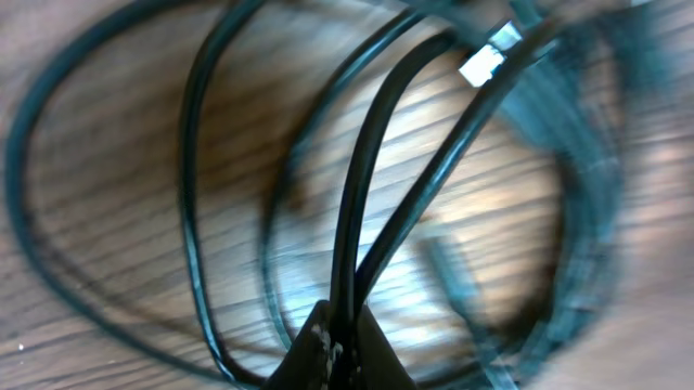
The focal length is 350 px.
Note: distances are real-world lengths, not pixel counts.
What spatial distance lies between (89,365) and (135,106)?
91mm

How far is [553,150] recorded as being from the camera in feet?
0.40

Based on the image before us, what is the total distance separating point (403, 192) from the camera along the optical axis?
11.8 centimetres

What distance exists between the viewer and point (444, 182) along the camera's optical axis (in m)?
0.12

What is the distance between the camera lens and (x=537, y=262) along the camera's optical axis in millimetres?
140

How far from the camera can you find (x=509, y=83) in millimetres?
107

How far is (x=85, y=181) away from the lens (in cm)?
10.0

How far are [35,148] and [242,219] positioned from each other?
2.28 inches

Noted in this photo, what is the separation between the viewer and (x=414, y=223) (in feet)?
0.40

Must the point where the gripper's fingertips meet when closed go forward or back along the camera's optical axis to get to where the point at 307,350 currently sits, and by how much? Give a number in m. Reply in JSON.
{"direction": "back", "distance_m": 0.029}

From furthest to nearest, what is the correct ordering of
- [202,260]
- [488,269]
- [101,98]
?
[488,269] → [202,260] → [101,98]

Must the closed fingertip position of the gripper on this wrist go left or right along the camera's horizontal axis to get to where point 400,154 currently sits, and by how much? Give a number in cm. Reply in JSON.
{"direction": "right", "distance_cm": 1.8}

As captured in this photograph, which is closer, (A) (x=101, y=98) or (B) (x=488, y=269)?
(A) (x=101, y=98)

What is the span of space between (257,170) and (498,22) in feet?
0.28

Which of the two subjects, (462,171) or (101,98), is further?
(462,171)

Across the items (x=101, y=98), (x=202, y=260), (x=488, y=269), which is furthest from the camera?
(x=488, y=269)

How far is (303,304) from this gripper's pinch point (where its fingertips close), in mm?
35

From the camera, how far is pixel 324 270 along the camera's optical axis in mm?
123

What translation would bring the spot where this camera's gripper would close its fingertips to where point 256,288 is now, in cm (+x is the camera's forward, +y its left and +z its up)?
(2.6, 3.0, 0.2)

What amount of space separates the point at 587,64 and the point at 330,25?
0.278 ft

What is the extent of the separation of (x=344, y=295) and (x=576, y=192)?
96 millimetres

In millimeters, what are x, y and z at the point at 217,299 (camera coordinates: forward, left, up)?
(119, 44, -35)

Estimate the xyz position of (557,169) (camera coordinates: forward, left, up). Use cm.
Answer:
(12.6, -7.6, 0.9)

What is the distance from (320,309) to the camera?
0.09 metres

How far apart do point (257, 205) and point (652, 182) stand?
0.15m

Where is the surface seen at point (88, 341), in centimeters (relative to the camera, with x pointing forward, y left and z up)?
(11.6, 8.7, -4.9)

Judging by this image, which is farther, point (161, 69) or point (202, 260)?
point (202, 260)
